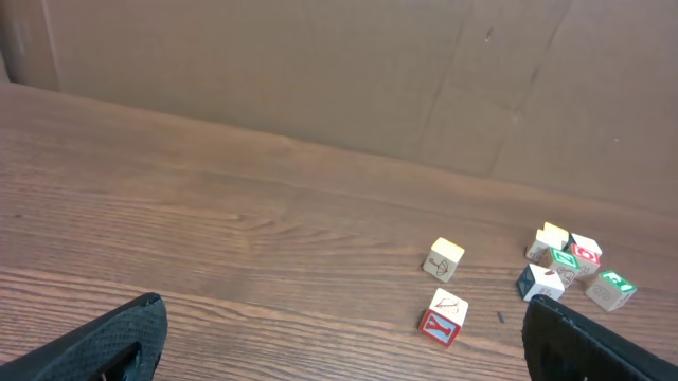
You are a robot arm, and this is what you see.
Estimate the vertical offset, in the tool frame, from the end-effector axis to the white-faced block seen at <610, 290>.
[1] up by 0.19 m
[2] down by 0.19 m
2
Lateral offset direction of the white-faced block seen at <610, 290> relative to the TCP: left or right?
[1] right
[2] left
1
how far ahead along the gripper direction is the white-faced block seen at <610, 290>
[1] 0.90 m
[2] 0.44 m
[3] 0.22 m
3
